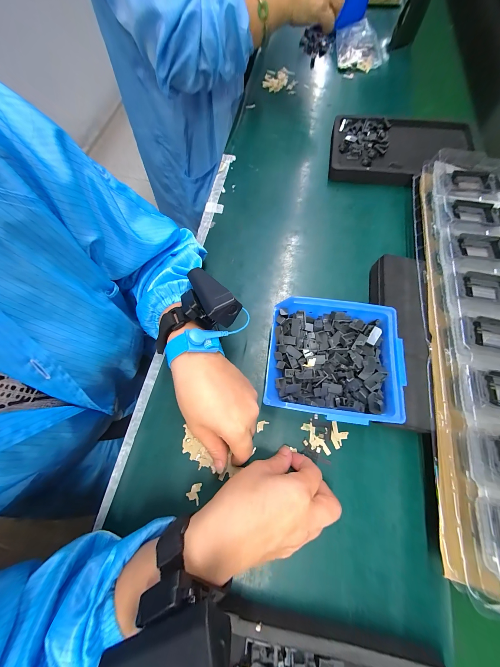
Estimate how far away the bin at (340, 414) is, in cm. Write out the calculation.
Opposite edges: (267, 361), (405, 361)
Actual size ~ 16.0 cm
Size in the image = 405 - 267 = 138 px
Focal length ~ 220 px
Depth = focal length * actual size / size in the image = 220 * 16.0 / 138 = 25.5 cm
